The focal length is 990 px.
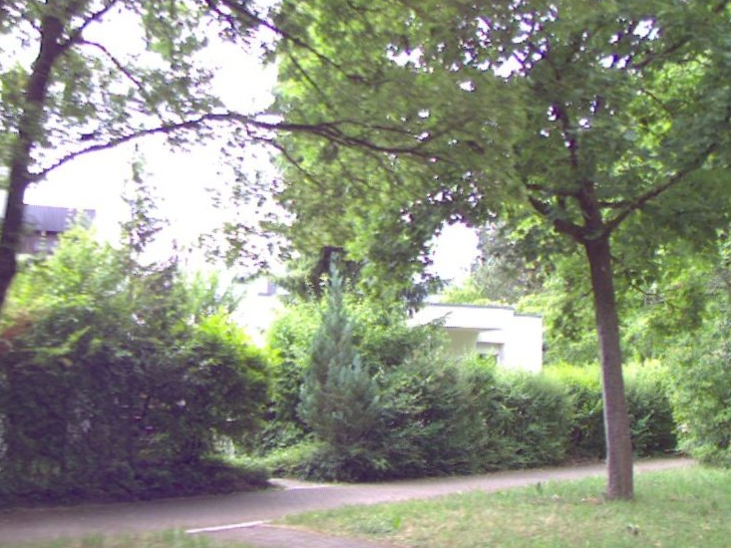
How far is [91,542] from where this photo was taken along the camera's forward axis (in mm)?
8516

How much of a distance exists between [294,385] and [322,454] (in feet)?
7.23

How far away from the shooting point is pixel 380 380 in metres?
19.0

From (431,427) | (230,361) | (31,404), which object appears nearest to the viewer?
(31,404)

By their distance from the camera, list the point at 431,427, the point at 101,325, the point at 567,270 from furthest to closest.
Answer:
the point at 431,427
the point at 567,270
the point at 101,325

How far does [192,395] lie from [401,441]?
13.8 ft

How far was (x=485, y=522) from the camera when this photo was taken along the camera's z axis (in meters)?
10.6

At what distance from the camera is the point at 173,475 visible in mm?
13646

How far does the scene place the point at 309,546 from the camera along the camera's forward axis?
944 cm

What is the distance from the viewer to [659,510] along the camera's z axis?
11535 mm

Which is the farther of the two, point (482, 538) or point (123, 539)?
point (482, 538)

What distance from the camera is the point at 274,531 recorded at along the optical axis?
10.2 meters

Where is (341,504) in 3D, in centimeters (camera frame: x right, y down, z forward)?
(-27, 262, 1182)

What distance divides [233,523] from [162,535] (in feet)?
6.13

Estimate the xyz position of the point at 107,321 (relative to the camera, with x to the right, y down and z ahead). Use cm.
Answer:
(-342, 58, 1298)

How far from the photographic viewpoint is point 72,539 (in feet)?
28.4

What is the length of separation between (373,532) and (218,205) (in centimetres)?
372

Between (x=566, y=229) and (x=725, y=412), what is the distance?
770 cm

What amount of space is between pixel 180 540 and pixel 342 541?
1.98 meters

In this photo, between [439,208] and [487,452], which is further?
[487,452]

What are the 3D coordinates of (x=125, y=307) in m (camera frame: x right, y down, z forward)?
(-3.23, 0.40, 13.22)

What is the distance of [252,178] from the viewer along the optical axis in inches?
374

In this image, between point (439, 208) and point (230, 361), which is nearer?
point (439, 208)
